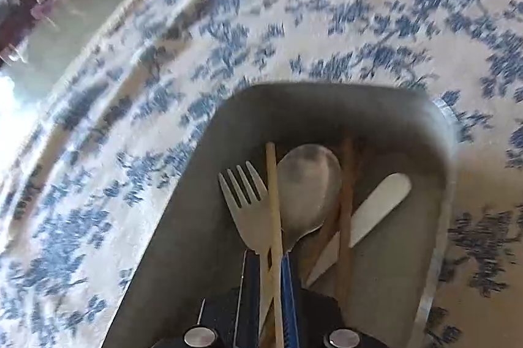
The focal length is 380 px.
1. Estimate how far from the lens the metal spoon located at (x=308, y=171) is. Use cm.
about 20cm
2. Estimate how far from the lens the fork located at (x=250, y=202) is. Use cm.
about 21cm
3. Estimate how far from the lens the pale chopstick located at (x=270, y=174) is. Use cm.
about 20cm
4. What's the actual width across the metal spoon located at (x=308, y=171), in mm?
about 31mm
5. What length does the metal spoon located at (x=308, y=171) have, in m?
about 0.05m
